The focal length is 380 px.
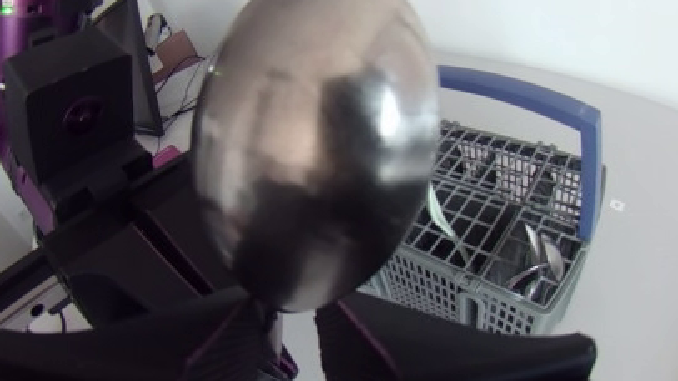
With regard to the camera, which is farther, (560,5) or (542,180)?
(560,5)

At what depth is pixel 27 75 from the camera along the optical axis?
0.086 metres

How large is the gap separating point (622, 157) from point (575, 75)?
0.770 ft

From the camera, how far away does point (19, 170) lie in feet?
0.420

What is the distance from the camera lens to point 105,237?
11.7cm

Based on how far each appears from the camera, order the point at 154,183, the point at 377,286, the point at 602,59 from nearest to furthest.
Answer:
the point at 154,183 → the point at 377,286 → the point at 602,59

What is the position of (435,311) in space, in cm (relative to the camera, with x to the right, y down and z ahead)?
(8.2, 10.0, 29.8)

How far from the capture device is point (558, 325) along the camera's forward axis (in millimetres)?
286

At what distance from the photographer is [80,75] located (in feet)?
0.318

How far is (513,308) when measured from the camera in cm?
21.3

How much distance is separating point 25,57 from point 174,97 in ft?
3.844

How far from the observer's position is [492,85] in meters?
0.205

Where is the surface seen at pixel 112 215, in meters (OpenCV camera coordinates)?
(-0.085, 0.010, 0.124)

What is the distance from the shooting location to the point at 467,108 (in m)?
0.581

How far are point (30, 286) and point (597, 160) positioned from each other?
0.276 m

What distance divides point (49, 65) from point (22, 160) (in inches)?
1.87

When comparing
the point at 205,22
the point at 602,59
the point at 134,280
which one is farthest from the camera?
the point at 205,22

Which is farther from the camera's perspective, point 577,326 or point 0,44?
point 577,326

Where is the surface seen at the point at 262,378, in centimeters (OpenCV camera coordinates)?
(-2.4, 6.2, 11.2)

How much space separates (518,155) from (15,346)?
32.7 centimetres

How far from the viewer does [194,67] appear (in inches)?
53.79
